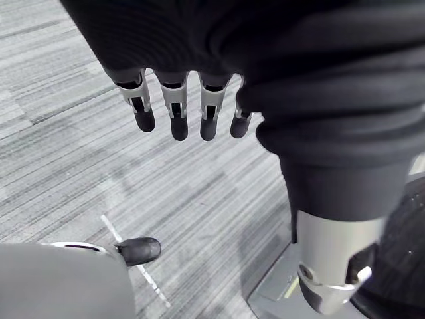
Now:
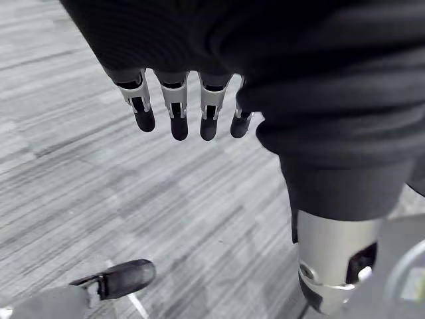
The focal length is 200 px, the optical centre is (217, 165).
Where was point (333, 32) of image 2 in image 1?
on the gripper
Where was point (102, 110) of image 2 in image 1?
[91, 80]
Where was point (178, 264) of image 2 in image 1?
[163, 220]
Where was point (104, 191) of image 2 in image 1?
[96, 156]
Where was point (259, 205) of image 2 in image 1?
[240, 173]
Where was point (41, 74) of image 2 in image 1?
[31, 43]
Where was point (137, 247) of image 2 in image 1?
[127, 205]
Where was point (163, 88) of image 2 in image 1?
on the gripper
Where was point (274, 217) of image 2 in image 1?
[253, 184]
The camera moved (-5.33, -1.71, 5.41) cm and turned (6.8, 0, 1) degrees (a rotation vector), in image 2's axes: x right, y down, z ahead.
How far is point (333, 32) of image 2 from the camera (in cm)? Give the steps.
In image 1: it moves with the camera, so can't triangulate
Estimated depth ≈ 4.1 cm
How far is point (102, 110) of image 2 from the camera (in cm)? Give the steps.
In image 1: (91, 80)
Lens distortion: small
Corrected for the turn = (91, 80) rotated by (-6.8, 0, -1) degrees = (95, 109)
Parallax in x = 95 − 102 = -7 px, too small to triangulate
Estimated depth ≈ 58.9 cm
